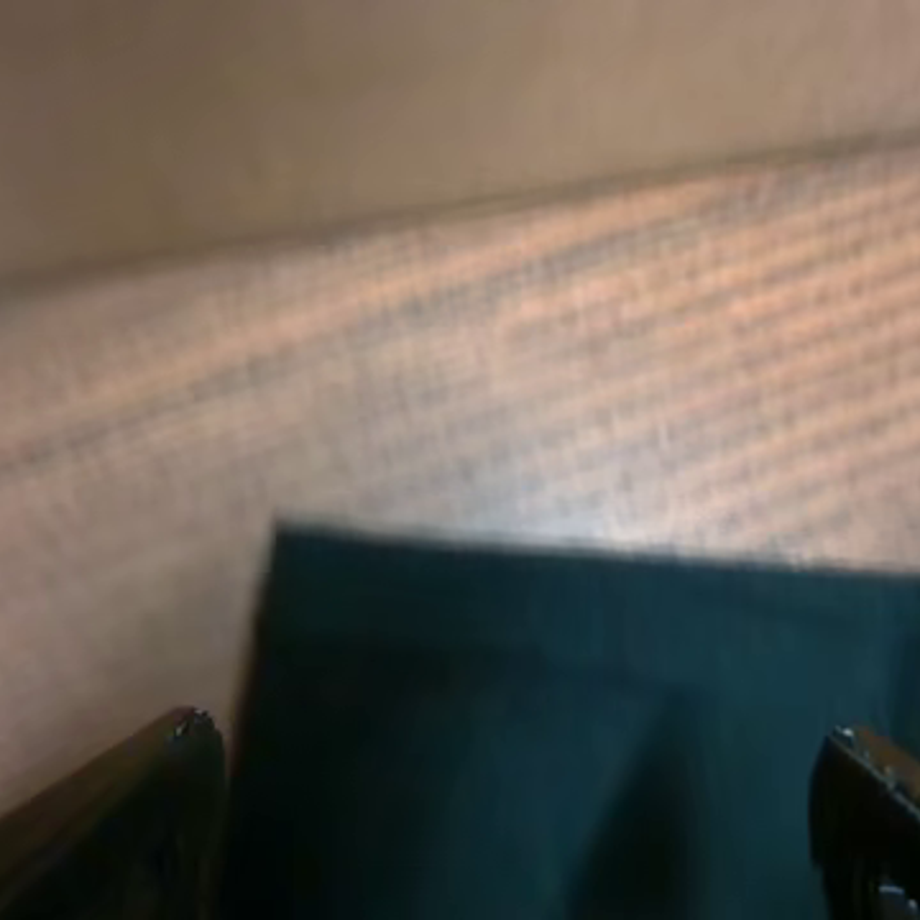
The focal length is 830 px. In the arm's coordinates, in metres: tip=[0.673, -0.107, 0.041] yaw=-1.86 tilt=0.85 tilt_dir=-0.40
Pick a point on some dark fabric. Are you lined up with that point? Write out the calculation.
Dark fabric: at (535, 719)
Where the gripper would land if lowered straight down: (485, 767)
Error right in the image: about 0.008 m
Error up in the image: about 0.008 m
Image right, in the arm's axes = (cos(yaw), sin(yaw)) = (cos(-1.86), sin(-1.86)) = (-0.285, -0.958)
Image up, in the arm's axes = (-sin(yaw), cos(yaw)) = (0.958, -0.285)
Move = error right * image right + error up * image up = 0.008 * (-0.285, -0.958) + 0.008 * (0.958, -0.285) = (0.005, -0.010) m
New position = tip + move = (0.673, -0.107) + (0.005, -0.010) = (0.678, -0.117) m
Distance to move = sqrt(0.005^2 + (-0.010)^2) = 0.011 m
Lined up (within 0.02 m)? 0.011 < 0.02, so yes
